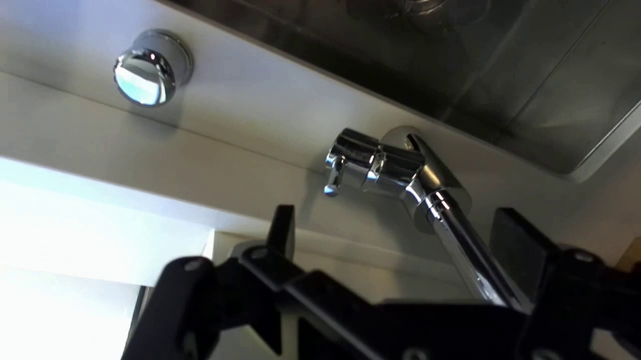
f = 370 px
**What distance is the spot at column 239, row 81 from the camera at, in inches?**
12.7

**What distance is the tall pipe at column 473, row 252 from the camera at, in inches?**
10.4

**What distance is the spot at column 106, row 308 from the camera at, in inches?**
13.0

